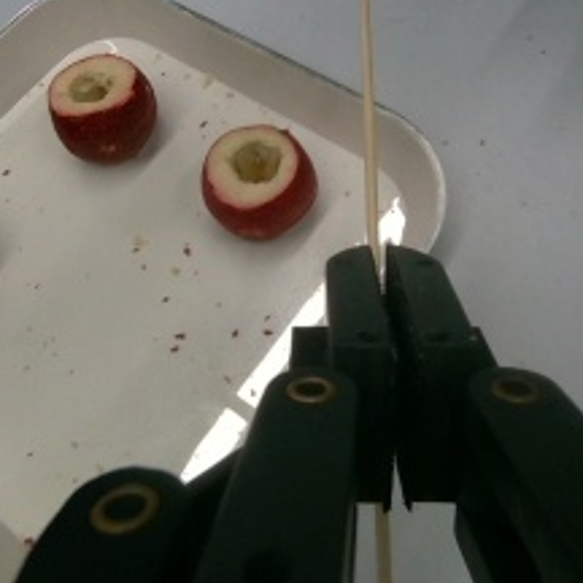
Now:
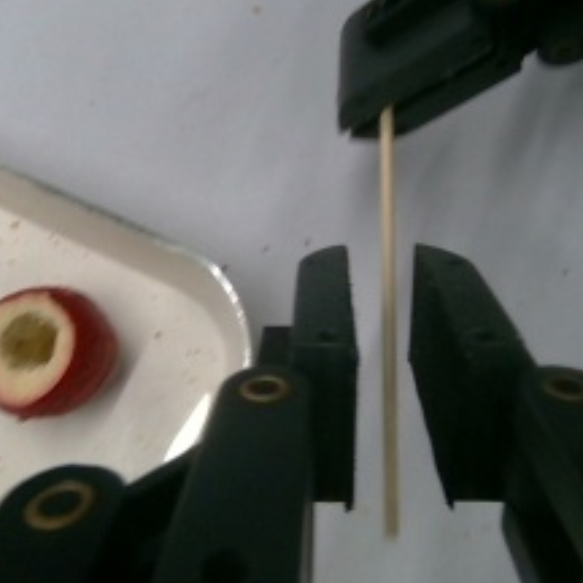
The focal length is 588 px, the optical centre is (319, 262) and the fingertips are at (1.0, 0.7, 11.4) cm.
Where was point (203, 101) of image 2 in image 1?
[400, 24]
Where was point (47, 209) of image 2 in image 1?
[268, 78]
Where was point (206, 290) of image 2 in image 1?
[398, 159]
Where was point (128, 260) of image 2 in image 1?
[326, 133]
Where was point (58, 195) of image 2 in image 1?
[286, 62]
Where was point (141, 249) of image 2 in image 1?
[345, 120]
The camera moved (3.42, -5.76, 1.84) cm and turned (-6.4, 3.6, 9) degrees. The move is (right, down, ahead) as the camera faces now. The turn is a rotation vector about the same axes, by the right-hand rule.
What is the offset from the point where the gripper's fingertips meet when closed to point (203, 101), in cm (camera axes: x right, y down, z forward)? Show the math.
In image 1: (400, 24)
Lens distortion: small
Corrected for the turn = (400, 24) rotated by (6.4, -3.6, -9) degrees = (321, -62)
Parallax in y = -62 - 101 = -163 px
Pixels from centre = -62 - 262 = -324 px
Depth = (focal length * move down - pixels from centre * move ahead) / parallax = (588 * (-5.76) - (-324) * 1.84) / (-163) = (-3386.88 - (-596.16)) / (-163) = -2790.72 / (-163) = 17.1 cm
Right of the camera = (x - centre x) * depth / focal length = (203 - 319) * 17.1 / 588 = -3.4 cm
Down from the camera = (y - centre y) * depth / focal length = (101 - 262) * 17.1 / 588 = -4.7 cm
Offset = (right, down, depth) - fingertips = (-3.4, -4.7, 17.1) - (1.0, 0.7, 11.4) = (-4.4, -5.4, 5.7) cm
Between the fingers? no
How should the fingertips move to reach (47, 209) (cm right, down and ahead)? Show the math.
In image 1: (268, 78)
Lens distortion: small
Corrected for the turn = (268, 78) rotated by (6.4, -3.6, -9) degrees = (193, 15)
Parallax in y = 15 - 209 = -194 px
Pixels from centre = 15 - 262 = -247 px
Depth = (focal length * move down - pixels from centre * move ahead) / parallax = (588 * (-5.76) - (-247) * 1.84) / (-194) = (-3386.88 - (-454.48)) / (-194) = -2932.4 / (-194) = 15.1 cm
Right of the camera = (x - centre x) * depth / focal length = (47 - 319) * 15.1 / 588 = -7.0 cm
Down from the camera = (y - centre y) * depth / focal length = (209 - 262) * 15.1 / 588 = -1.4 cm
Offset = (right, down, depth) - fingertips = (-7.0, -1.4, 15.1) - (1.0, 0.7, 11.4) = (-8.0, -2.1, 3.7) cm
Between the fingers? no
